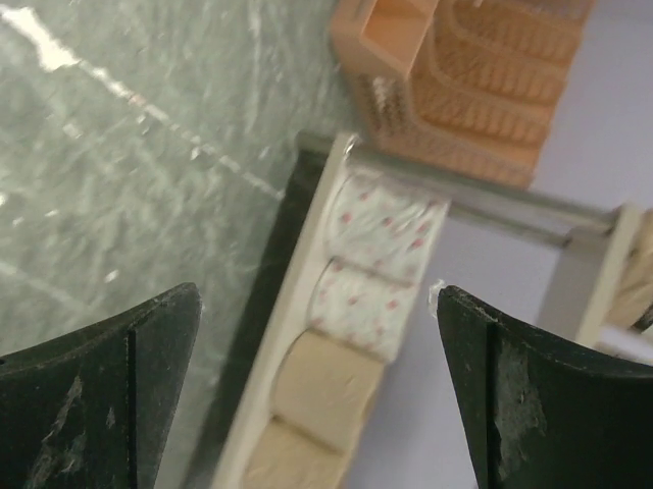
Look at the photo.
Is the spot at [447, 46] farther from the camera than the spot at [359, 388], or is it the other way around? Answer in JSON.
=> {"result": "spot at [447, 46]"}
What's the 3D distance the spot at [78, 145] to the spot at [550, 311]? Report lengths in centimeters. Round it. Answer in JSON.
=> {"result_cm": 49}
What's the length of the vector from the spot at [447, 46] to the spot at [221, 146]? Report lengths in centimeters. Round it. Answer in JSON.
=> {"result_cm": 50}
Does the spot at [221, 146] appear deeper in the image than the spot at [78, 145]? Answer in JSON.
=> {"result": true}
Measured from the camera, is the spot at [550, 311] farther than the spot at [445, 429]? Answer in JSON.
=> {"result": false}
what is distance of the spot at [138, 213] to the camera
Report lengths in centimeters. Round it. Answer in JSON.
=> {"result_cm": 29}
